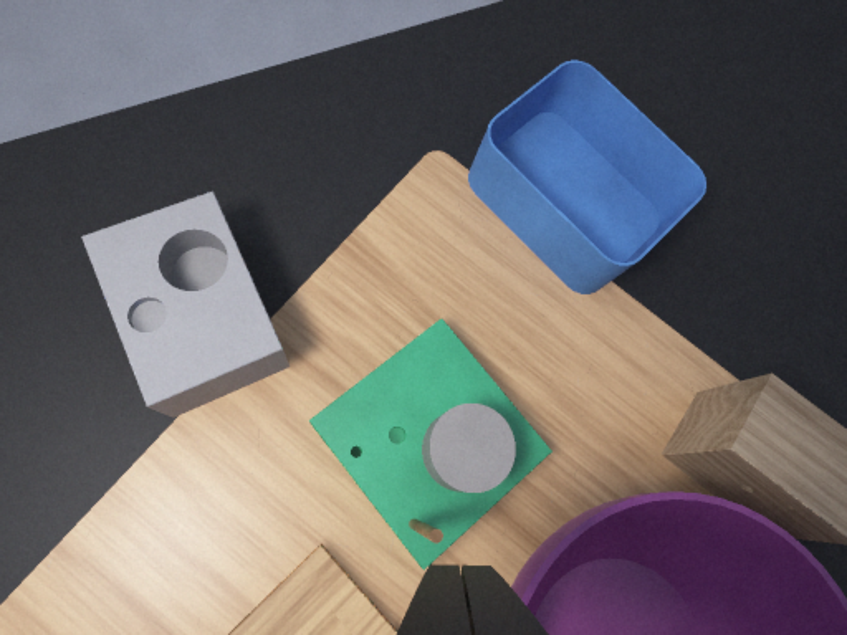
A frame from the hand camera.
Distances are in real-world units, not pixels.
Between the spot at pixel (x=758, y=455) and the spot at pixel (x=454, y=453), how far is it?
15.1 centimetres
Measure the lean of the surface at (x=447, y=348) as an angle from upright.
90 deg
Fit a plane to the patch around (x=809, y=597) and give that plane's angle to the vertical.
8 deg
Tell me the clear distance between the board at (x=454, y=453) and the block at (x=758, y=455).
7.5 centimetres
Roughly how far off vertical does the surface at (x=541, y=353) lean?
90 deg
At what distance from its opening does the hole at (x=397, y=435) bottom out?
0.6 centimetres
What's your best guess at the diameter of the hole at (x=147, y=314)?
1.8 centimetres
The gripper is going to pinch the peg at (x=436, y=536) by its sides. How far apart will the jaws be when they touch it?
0.5 centimetres
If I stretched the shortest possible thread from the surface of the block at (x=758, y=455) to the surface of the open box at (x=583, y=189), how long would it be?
8.7 centimetres
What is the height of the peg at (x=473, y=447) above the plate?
2.8 centimetres
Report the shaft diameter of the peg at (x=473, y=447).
4.3 centimetres
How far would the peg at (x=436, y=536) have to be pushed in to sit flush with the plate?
7.0 centimetres
